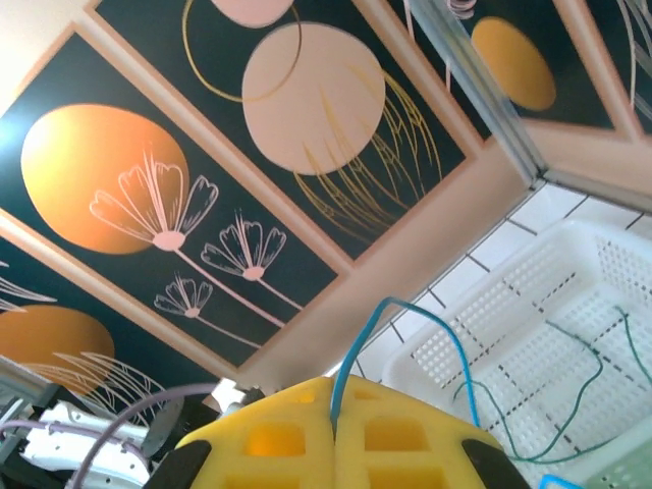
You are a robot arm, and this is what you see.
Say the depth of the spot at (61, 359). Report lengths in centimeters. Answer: Looking through the camera, the spot at (61, 359) is about 80 cm away.
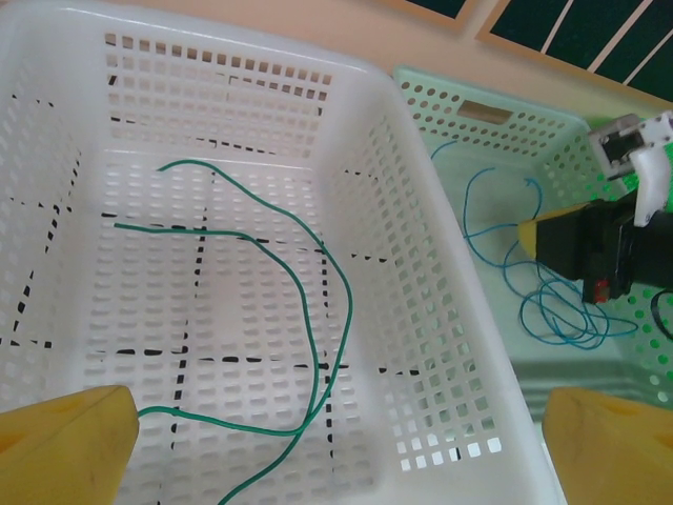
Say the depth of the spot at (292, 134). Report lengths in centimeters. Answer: Looking through the camera, the spot at (292, 134) is about 36 cm away.
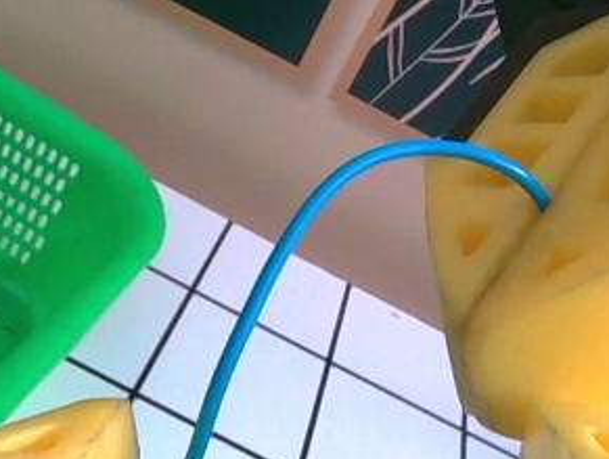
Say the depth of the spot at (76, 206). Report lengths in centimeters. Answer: Looking through the camera, the spot at (76, 206) is about 45 cm away.
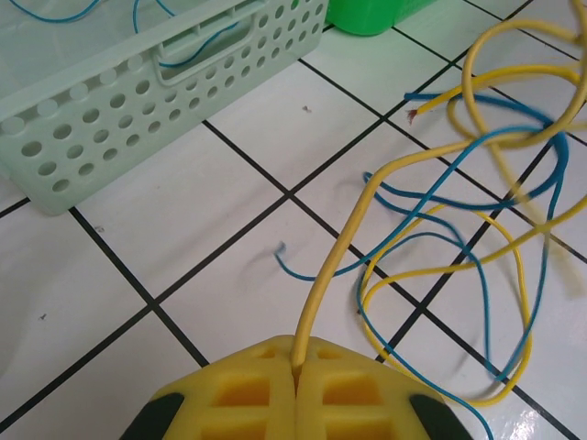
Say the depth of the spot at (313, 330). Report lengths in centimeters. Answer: Looking through the camera, the spot at (313, 330) is about 18 cm away.
